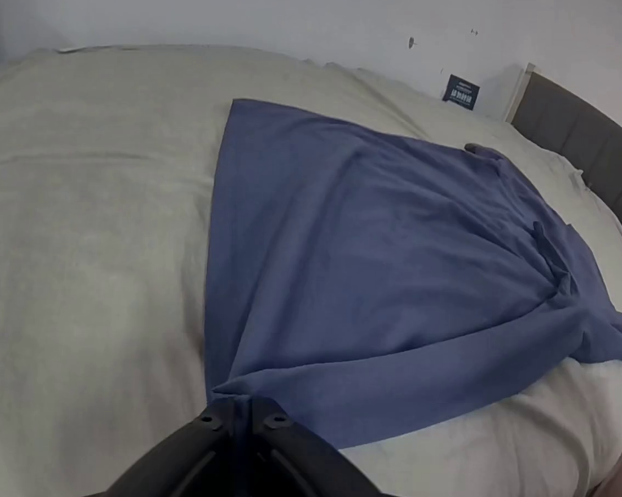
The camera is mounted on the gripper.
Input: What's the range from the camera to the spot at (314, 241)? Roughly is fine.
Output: 9 inches
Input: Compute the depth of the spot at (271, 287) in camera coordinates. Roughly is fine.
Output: 8 inches
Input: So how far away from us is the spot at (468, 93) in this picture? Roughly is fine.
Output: 47 inches
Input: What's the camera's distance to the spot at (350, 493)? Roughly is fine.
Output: 2 inches
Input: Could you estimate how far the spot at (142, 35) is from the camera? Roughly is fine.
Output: 31 inches
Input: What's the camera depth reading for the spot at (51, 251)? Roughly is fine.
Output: 6 inches
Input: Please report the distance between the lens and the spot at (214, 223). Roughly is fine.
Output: 9 inches
